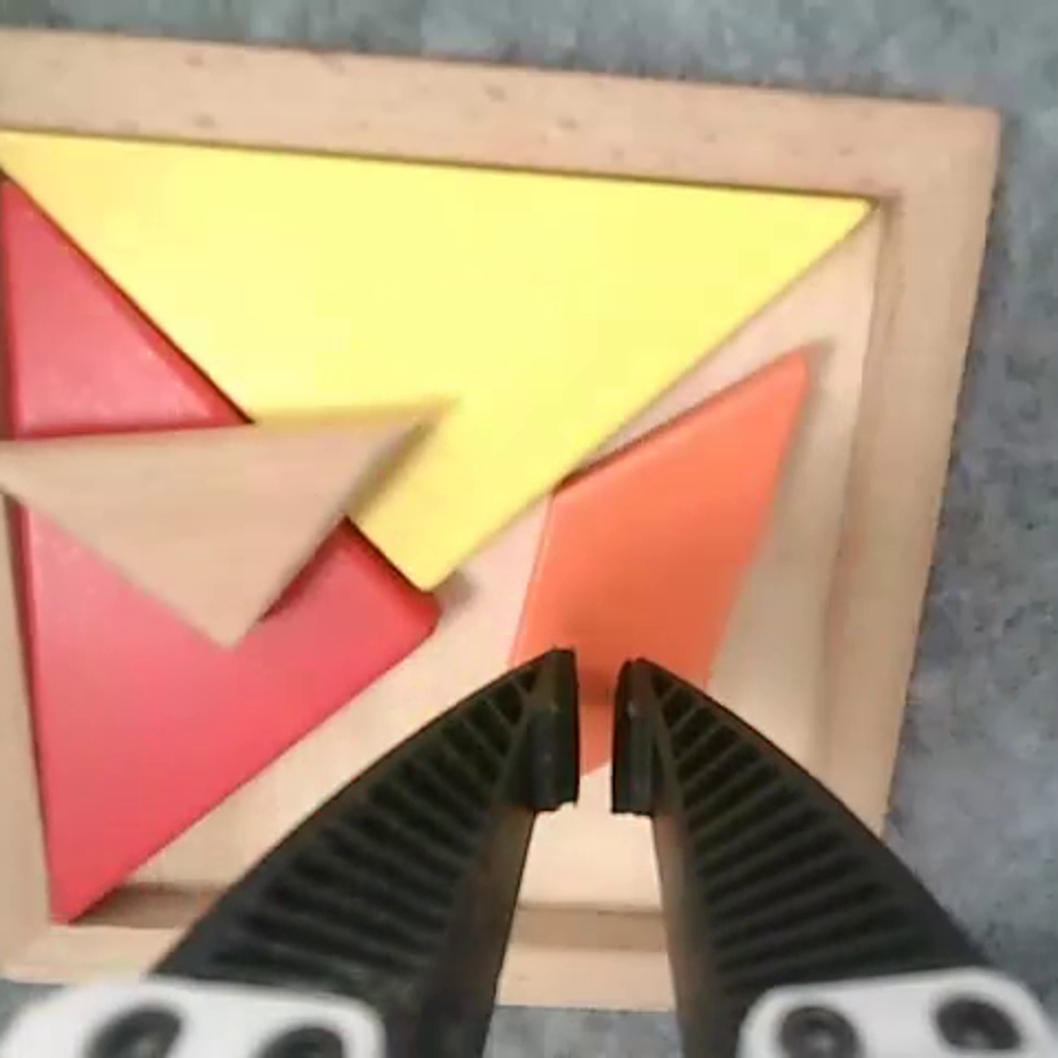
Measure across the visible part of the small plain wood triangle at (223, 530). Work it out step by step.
Actual size ≈ 2.6 cm
Endpoints: (214, 429), (233, 644)
Size in the image = √((233 - 214)² + (644 - 429)²) = 216 px
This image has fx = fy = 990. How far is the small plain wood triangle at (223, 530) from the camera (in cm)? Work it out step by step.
Distance = focal length × actual size / size in the image = 990 × 2.6 / 216 = 11.9 cm
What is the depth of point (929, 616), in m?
0.134
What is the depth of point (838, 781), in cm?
13.2
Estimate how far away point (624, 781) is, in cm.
11.2
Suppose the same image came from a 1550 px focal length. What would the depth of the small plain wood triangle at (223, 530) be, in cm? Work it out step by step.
Distance = focal length × actual size / size in the image = 1550 × 2.6 / 216 = 18.7 cm
